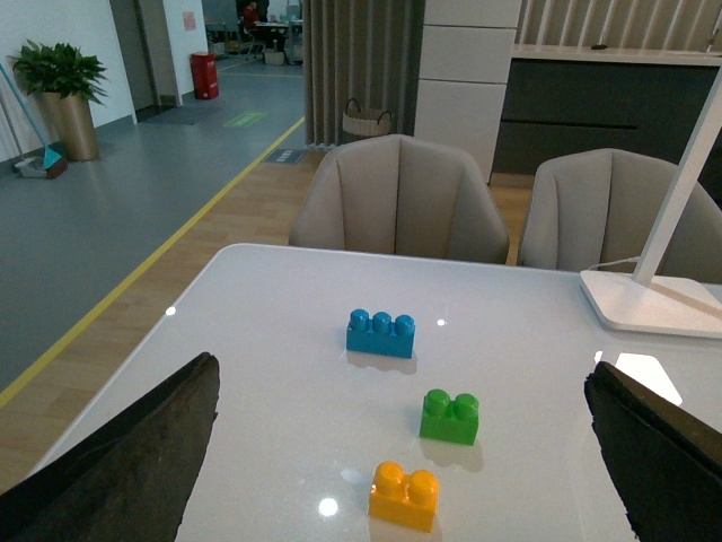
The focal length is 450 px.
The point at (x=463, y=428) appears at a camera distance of 0.50 m.
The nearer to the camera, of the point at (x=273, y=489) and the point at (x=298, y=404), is the point at (x=273, y=489).
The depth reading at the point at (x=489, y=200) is 0.95 m.
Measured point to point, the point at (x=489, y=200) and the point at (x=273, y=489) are 0.72 m apart.
